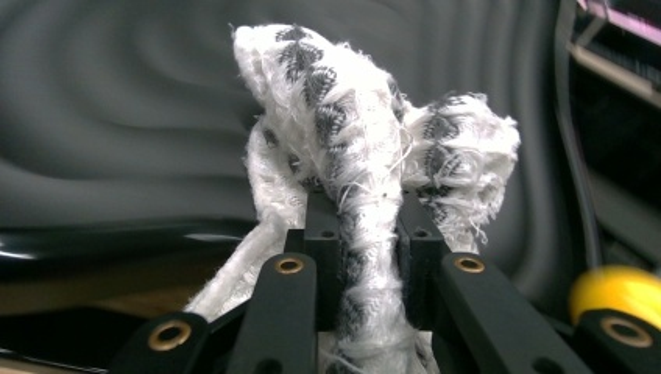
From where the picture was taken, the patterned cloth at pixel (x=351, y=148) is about 3.3 inches away.
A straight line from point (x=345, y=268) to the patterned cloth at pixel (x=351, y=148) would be 1.1 inches long.
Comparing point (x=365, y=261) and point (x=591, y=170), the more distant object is point (x=591, y=170).
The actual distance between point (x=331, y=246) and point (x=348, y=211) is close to 0.4 inches.
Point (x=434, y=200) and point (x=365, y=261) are 1.3 inches apart.
